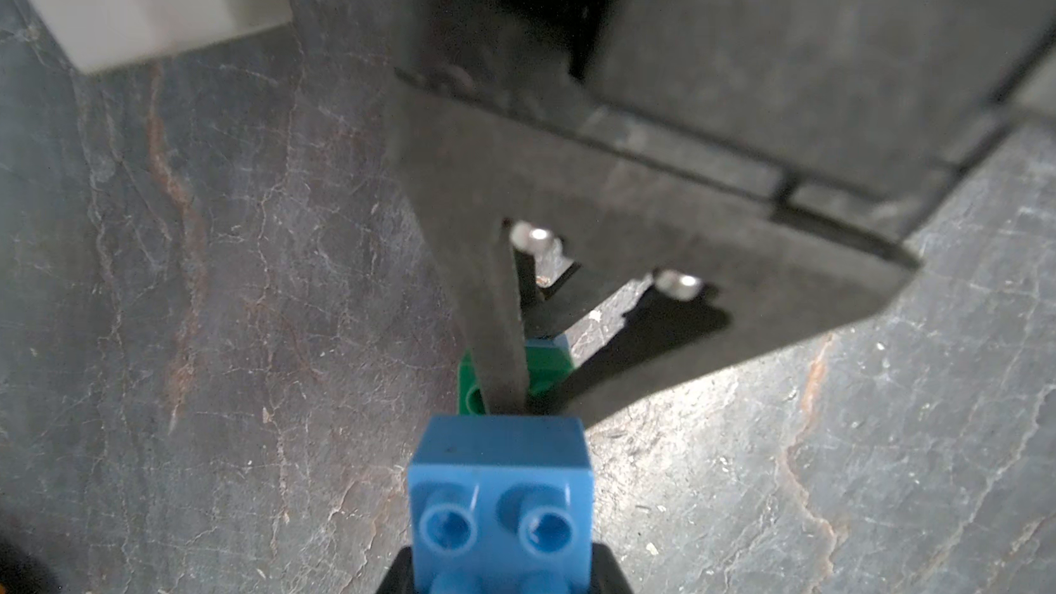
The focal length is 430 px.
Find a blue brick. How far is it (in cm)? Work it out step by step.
Location: (499, 473)
Opposite edges: (414, 566), (589, 570)
Size in pixels = √((589 − 414)² + (570 − 566)²) = 175 px
Real size ≈ 3.1 cm
Distance from the camera = focal length × real size / size in pixels = 430 × 3.1 / 175 = 7.6 cm
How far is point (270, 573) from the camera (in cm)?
20.2
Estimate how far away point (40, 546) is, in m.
0.207
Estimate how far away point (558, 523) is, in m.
0.075
